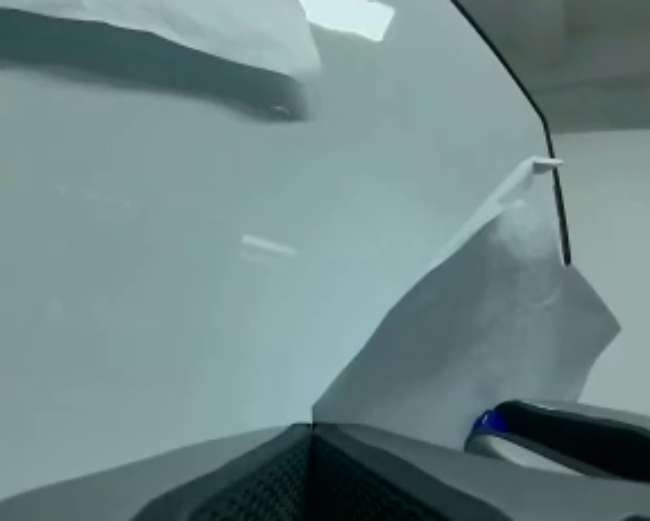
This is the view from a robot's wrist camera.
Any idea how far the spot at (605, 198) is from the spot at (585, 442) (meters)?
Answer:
1.559
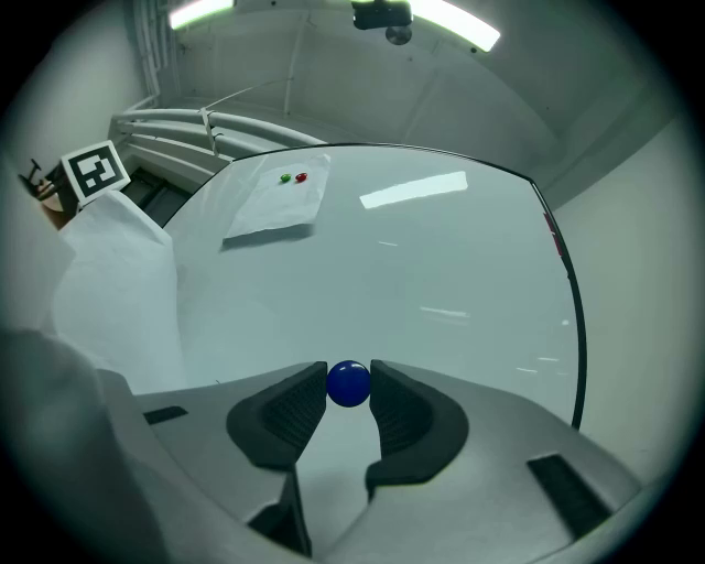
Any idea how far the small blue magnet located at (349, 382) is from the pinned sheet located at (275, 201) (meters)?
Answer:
0.355
